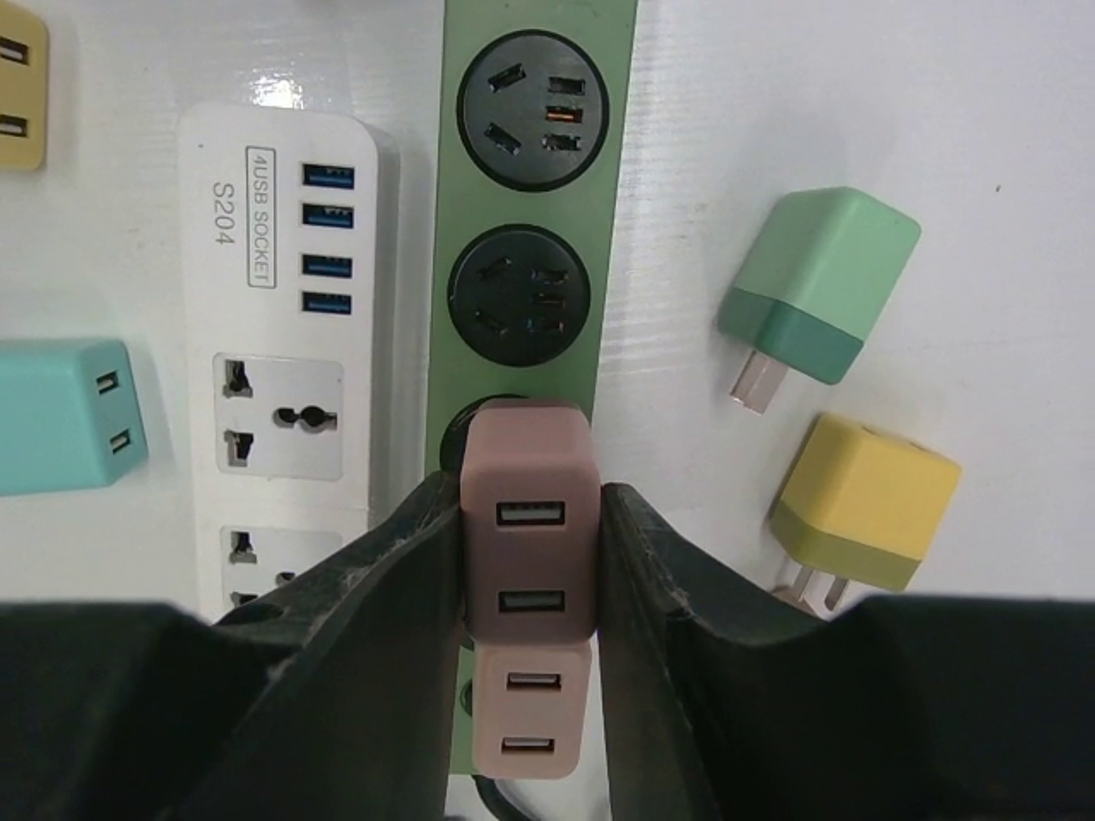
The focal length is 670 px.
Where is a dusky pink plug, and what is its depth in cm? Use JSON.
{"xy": [532, 522], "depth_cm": 12.4}
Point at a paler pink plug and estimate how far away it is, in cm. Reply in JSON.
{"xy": [534, 708], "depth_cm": 15.0}
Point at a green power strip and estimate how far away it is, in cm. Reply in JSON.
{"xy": [532, 206], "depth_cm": 16.8}
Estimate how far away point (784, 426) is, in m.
0.22
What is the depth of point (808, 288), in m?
0.17
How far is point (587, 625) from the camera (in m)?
0.13
